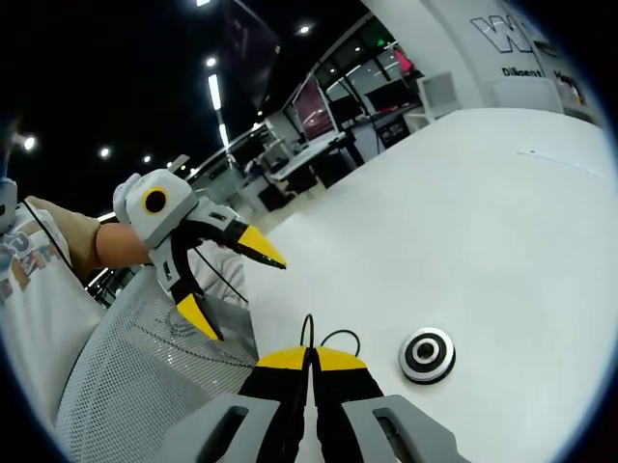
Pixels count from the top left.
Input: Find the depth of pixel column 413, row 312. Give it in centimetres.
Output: 16.3 centimetres.
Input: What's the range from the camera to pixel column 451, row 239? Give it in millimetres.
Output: 197 millimetres.
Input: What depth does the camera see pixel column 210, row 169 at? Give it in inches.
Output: 167.6 inches.
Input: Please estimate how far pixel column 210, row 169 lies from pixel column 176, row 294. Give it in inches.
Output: 199.3 inches.
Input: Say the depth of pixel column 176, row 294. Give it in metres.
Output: 0.150 metres.
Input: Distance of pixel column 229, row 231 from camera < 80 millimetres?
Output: No.
